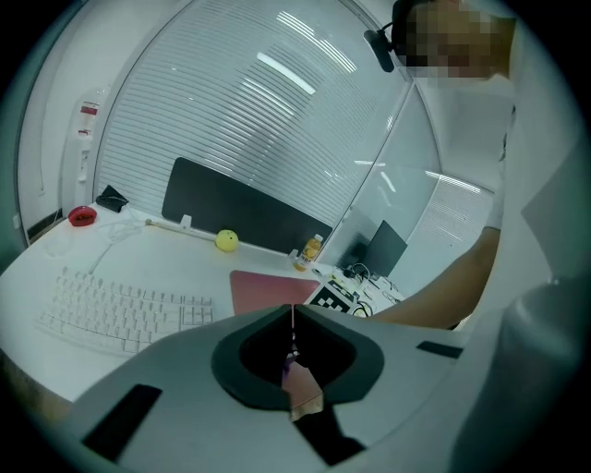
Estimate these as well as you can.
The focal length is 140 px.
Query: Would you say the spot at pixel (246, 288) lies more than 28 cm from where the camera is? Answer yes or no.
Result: yes
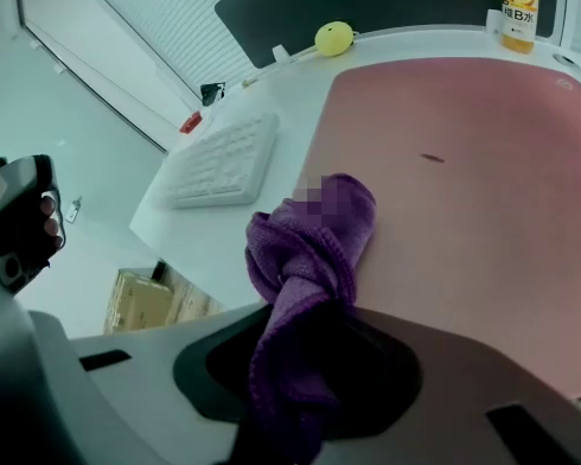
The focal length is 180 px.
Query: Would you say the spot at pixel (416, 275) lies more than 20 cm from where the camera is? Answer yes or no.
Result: no
